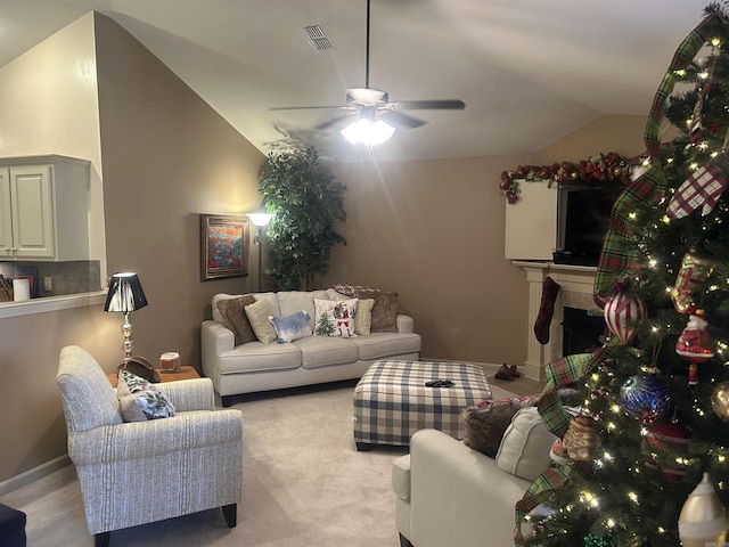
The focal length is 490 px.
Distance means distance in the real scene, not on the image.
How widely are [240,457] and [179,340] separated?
95.5 inches

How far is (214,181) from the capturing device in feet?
16.5

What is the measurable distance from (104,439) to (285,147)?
4.11 meters

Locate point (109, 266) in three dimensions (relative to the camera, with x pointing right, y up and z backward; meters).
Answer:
(-1.99, 0.06, -3.83)

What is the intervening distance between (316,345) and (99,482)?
8.06ft

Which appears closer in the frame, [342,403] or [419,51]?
[419,51]

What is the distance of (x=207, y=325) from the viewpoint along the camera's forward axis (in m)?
4.64

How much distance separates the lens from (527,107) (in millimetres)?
4410

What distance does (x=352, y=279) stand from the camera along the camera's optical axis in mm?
6117

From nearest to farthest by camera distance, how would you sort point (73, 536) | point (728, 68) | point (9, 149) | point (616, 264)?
point (728, 68), point (616, 264), point (73, 536), point (9, 149)

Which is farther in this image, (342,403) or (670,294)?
(342,403)

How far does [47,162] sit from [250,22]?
1.79 meters

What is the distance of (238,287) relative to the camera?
5543 millimetres

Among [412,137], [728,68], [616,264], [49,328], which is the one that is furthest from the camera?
[412,137]

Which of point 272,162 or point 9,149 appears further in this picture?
point 272,162

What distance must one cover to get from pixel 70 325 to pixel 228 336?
128 cm

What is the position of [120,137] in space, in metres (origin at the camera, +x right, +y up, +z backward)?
(-1.94, 1.08, -3.90)

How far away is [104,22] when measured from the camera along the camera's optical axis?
12.2 feet

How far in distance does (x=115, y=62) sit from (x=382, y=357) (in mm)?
3408

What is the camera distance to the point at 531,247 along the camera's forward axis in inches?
198

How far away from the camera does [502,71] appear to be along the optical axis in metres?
3.89

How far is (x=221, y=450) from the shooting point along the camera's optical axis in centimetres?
243

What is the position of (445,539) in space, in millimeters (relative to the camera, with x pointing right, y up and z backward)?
(334, -1091, -2010)
